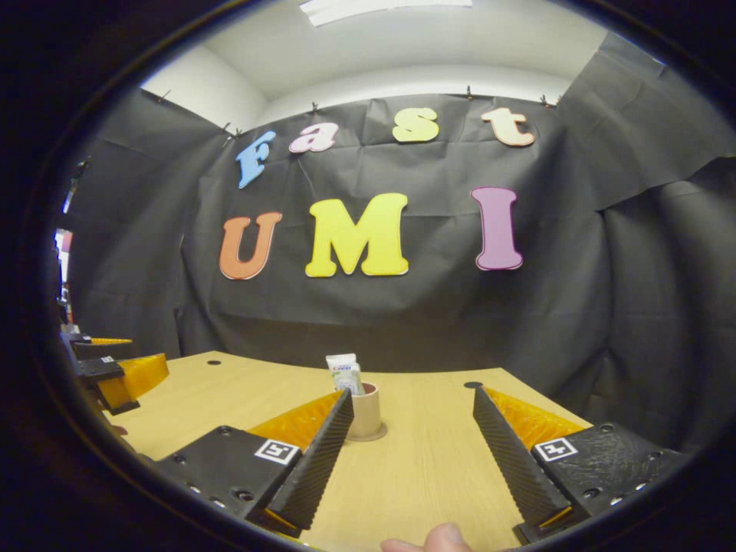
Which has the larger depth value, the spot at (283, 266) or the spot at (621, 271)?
The spot at (283, 266) is the more distant one.
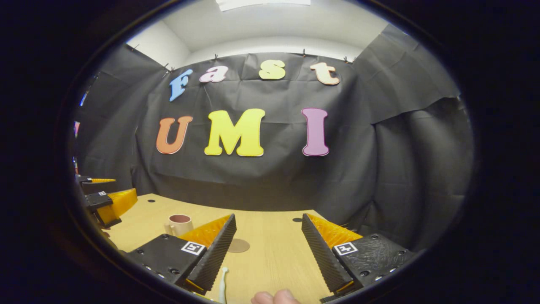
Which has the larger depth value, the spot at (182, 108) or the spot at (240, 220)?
The spot at (182, 108) is the more distant one.
